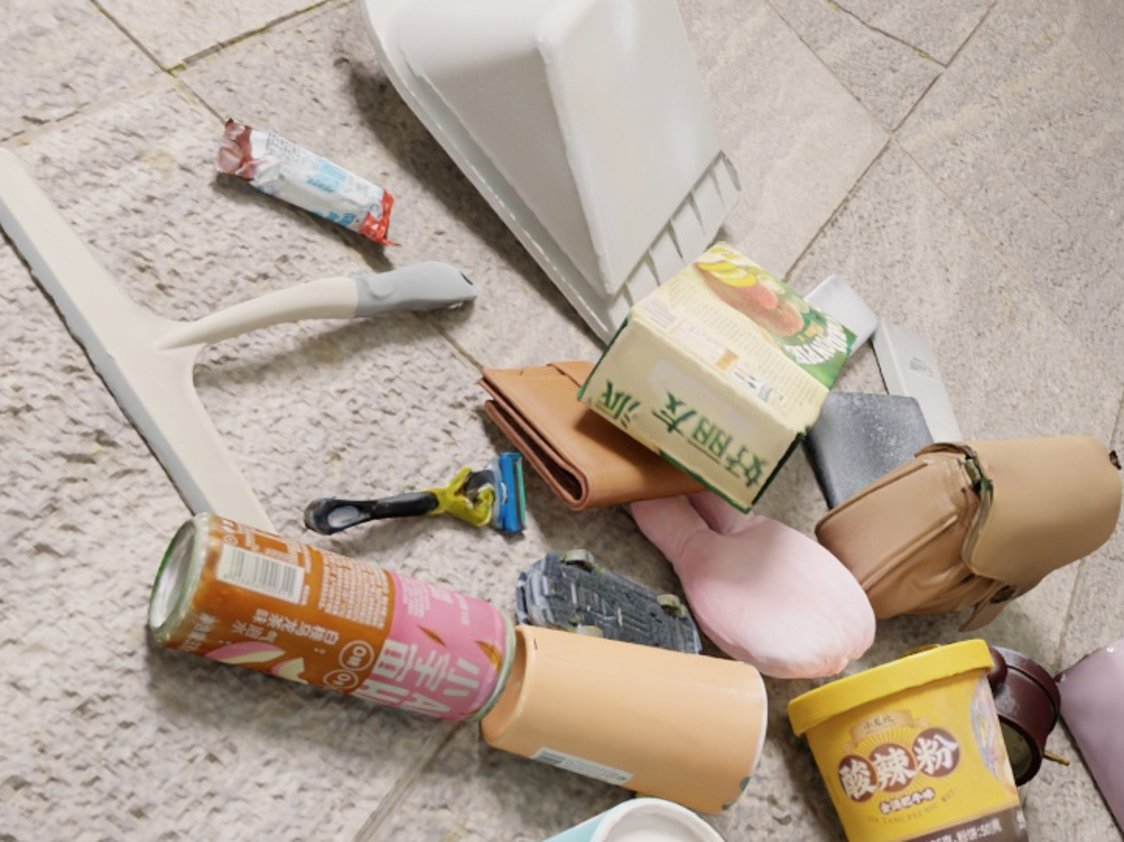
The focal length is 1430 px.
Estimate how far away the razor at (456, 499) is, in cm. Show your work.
Edge pixels: (307, 505), (525, 503)
Physical span across the line of sight ~ 10.8 cm
Apparent span = sqrt((525 - 307)**2 + (505 - 503)**2) = 218 px
Distance = focal length * physical span / apparent span = 1430 * 10.8 / 218 = 70.8 cm
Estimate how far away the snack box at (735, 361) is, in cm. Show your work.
Edge pixels: (632, 308), (809, 428)
Physical span across the line of sight ~ 12.8 cm
Apparent span = sqrt((809 - 632)**2 + (428 - 308)**2) = 214 px
Distance = focal length * physical span / apparent span = 1430 * 12.8 / 214 = 85.5 cm
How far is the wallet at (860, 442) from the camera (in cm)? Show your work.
Edge pixels: (812, 470), (918, 402)
Physical span across the line of sight ~ 8.9 cm
Apparent span = sqrt((918 - 812)**2 + (470 - 402)**2) = 126 px
Distance = focal length * physical span / apparent span = 1430 * 8.9 / 126 = 101.0 cm
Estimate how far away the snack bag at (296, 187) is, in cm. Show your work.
Edge pixels: (220, 141), (390, 217)
Physical span across the line of sight ~ 10.1 cm
Apparent span = sqrt((390 - 220)**2 + (217 - 141)**2) = 186 px
Distance = focal length * physical span / apparent span = 1430 * 10.1 / 186 = 77.7 cm
